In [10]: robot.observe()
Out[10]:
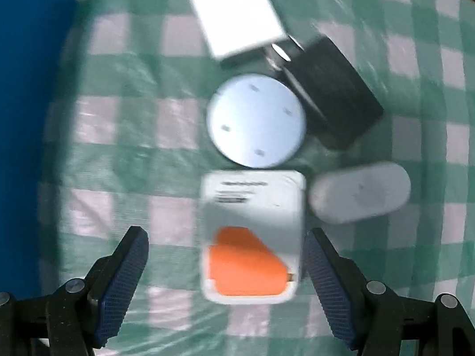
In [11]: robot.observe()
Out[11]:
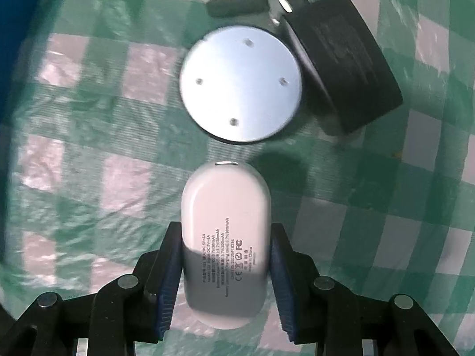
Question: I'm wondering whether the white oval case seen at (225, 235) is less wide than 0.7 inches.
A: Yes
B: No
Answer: B

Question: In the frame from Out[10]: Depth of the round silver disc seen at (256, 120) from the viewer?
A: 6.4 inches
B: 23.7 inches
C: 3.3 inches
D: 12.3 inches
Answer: A

